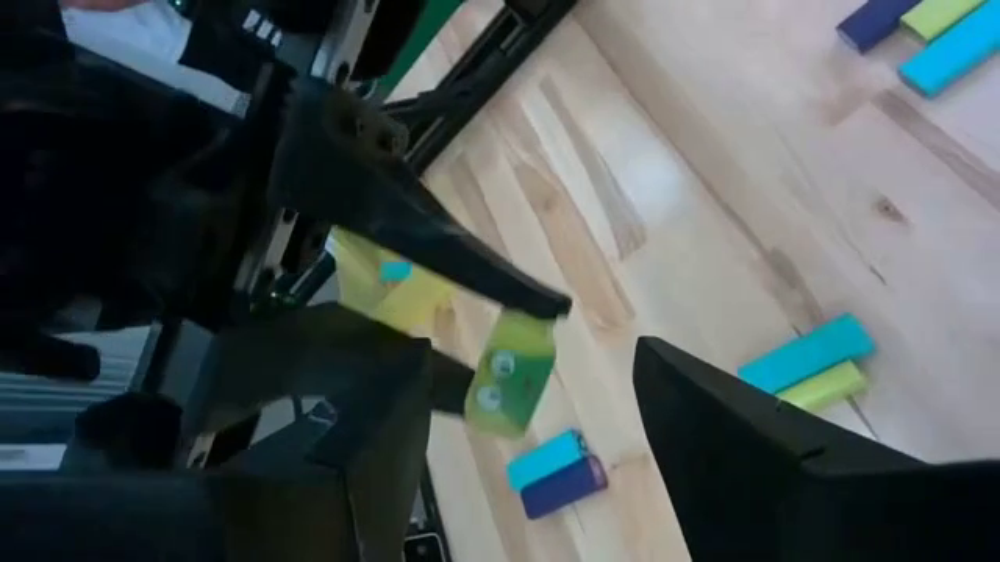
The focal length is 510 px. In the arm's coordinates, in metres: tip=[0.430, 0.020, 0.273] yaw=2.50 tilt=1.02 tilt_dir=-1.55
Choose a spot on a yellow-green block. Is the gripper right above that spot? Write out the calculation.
Yellow-green block: pixel (824, 389)
Going straight down, the gripper lands at: (854, 434)
Gap right in the picture ≈ -0.005 m
Gap up in the picture ≈ 0.024 m
Picture right, in the arm's axes = (cos(yaw), sin(yaw)) = (cos(2.50), sin(2.50)) = (-0.801, 0.598)
Picture up, in the arm's axes = (-sin(yaw), cos(yaw)) = (-0.598, -0.801)
Move = gap right * picture right + gap up * picture up = -0.005 * (-0.801, 0.598) + 0.024 * (-0.598, -0.801) = (-0.010, -0.022) m
New position = tip + move = (0.430, 0.020) + (-0.010, -0.022) = (0.420, -0.002) m
Length of the move = sqrt((-0.010)^2 + (-0.022)^2) = 0.024 m
Lined up (within 0.02 m)? 0.024 >= 0.02, so no
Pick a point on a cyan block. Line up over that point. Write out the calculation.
Cyan block: pixel (560, 451)
Going straight down, the gripper lands at: (854, 434)
Gap right in the picture ≈ -0.201 m
Gap up in the picture ≈ -0.004 m
Picture right, in the arm's axes = (cos(yaw), sin(yaw)) = (cos(2.50), sin(2.50)) = (-0.801, 0.598)
Picture up, in the arm's axes = (-sin(yaw), cos(yaw)) = (-0.598, -0.801)
Move = gap right * picture right + gap up * picture up = -0.201 * (-0.801, 0.598) + (-0.004) * (-0.598, -0.801) = (0.163, -0.117) m
New position = tip + move = (0.430, 0.020) + (0.163, -0.117) = (0.593, -0.097) m
Length of the move = sqrt(0.163^2 + (-0.117)^2) = 0.201 m
Lined up before the move (within 0.02 m)? 0.201 >= 0.02, so no
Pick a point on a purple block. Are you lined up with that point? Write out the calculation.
Purple block: pixel (869, 24)
Going straight down, the gripper lands at: (854, 434)
Gap right in the picture ≈ 0.067 m
Gap up in the picture ≈ 0.249 m
Picture right, in the arm's axes = (cos(yaw), sin(yaw)) = (cos(2.50), sin(2.50)) = (-0.801, 0.598)
Picture up, in the arm's axes = (-sin(yaw), cos(yaw)) = (-0.598, -0.801)
Move = gap right * picture right + gap up * picture up = 0.067 * (-0.801, 0.598) + 0.249 * (-0.598, -0.801) = (-0.203, -0.159) m
New position = tip + move = (0.430, 0.020) + (-0.203, -0.159) = (0.227, -0.139) m
Length of the move = sqrt((-0.203)^2 + (-0.159)^2) = 0.258 m
Lined up (within 0.02 m)? 0.258 >= 0.02, so no
